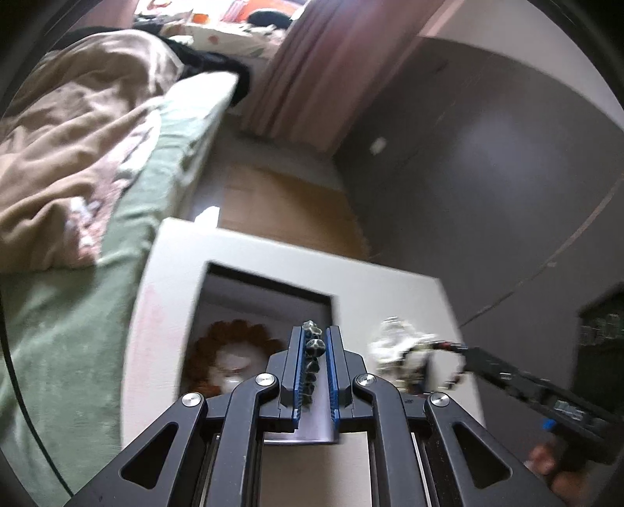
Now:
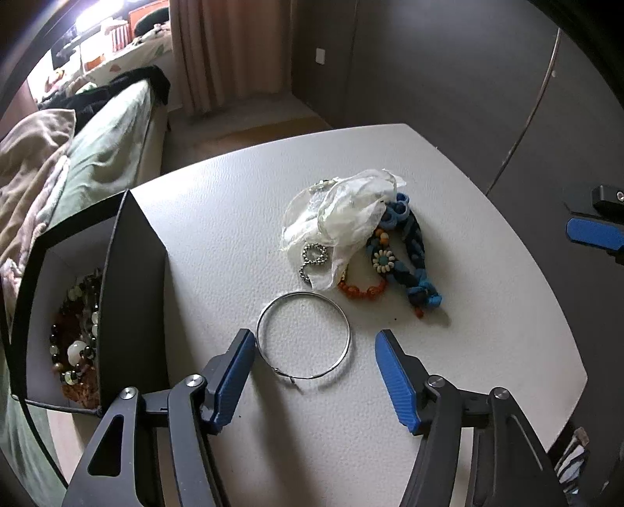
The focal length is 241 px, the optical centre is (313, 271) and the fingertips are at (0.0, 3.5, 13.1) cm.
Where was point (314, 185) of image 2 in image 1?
[389, 324]
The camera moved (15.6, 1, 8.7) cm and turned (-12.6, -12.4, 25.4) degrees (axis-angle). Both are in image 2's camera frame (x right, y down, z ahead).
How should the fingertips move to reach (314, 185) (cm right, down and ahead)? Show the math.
Same point in image 1: (389, 324)
Lens distortion: small
With the camera's turn undone = (389, 324) rotated by (12.6, 12.4, -25.4) degrees = (455, 221)
Parallax in x = 455 - 314 = 141 px
Pixels from centre = 455 - 313 = 142 px
Depth = (focal length · move right - pixels from centre · move ahead) / parallax = (241 · 15.6 - 142 · 8.7) / 141 = (3759.6 - 1235.4) / 141 = 2524.2 / 141 = 17.9 cm
Right of the camera ≈ 0.1 cm
Down from the camera ≈ -6.7 cm
Offset = (right, down, depth) - fingertips = (0.1, -6.7, 17.9) - (0.0, 3.5, 13.1) = (0.1, -10.2, 4.8) cm
Is that point where the fingertips would close? no
